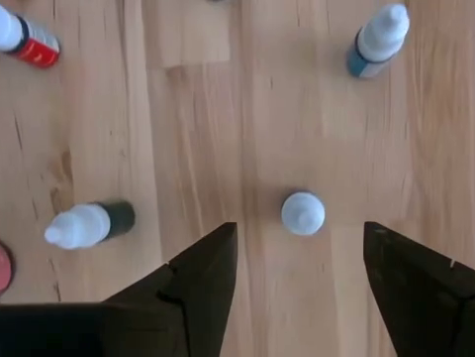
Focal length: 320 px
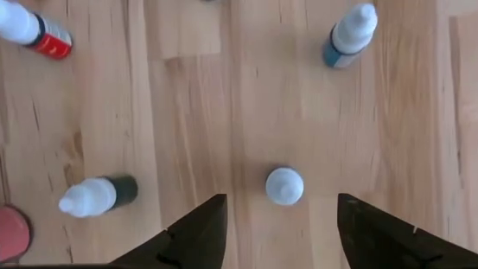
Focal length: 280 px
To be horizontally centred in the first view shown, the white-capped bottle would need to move left.
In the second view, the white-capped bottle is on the right.
